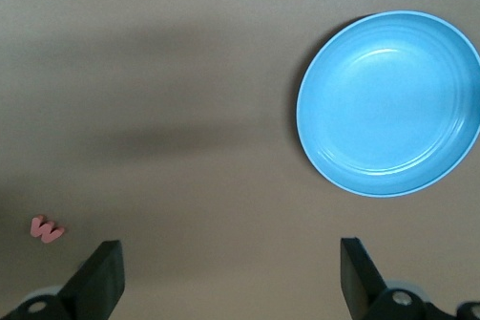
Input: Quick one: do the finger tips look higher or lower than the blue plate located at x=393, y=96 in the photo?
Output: lower
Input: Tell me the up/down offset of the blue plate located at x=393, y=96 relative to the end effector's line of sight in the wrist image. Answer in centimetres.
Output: up 4.7
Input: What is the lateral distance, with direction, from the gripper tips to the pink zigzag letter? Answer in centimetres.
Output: left 23.5
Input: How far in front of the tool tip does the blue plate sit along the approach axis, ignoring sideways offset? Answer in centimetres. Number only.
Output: 23.3
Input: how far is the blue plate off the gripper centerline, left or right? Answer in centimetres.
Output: right 15.8
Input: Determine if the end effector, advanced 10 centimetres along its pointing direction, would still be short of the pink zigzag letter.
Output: yes
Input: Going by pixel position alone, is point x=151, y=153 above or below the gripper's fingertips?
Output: above
